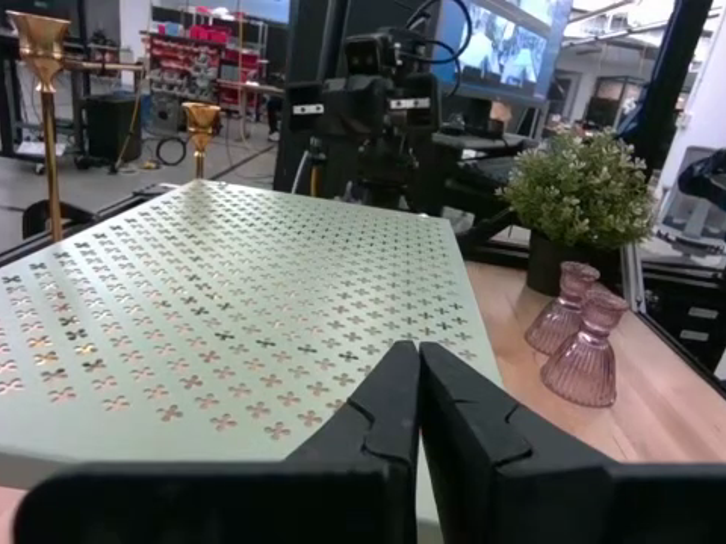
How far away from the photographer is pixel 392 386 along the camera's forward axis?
0.266 feet

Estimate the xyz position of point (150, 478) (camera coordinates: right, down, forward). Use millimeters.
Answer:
(-15, 15, 35)

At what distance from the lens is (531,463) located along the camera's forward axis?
57 millimetres

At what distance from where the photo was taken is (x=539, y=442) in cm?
6.2

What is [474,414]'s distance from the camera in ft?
0.232

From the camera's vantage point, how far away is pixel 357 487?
0.115 feet

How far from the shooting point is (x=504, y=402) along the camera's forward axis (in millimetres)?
74

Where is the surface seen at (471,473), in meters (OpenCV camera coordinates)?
(0.015, 0.028, 0.067)

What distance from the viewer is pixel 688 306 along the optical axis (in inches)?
24.72

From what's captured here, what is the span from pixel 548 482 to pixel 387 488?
18 millimetres

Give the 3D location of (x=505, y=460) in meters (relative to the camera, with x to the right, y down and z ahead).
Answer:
(0.017, 0.023, 0.059)

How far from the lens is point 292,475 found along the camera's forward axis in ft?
0.115

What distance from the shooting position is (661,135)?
740 mm
